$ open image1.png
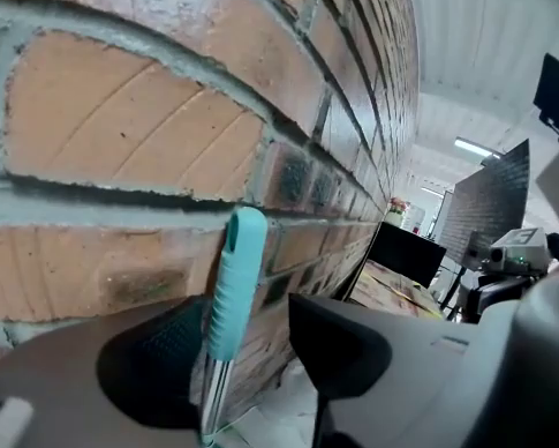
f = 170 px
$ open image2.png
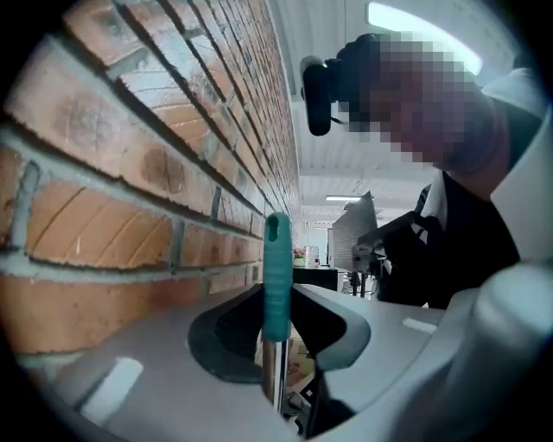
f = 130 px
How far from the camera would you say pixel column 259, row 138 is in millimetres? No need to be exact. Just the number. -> 317
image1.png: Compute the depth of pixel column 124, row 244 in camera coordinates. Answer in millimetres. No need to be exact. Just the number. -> 55
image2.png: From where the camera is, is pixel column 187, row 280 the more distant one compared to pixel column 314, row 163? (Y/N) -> N
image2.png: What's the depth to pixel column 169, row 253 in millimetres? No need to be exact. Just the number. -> 101
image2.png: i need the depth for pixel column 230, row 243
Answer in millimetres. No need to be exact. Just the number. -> 206
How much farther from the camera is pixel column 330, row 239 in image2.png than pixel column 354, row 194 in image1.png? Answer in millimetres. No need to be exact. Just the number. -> 2086
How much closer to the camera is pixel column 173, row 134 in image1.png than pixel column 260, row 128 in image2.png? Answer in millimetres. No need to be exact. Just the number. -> 264
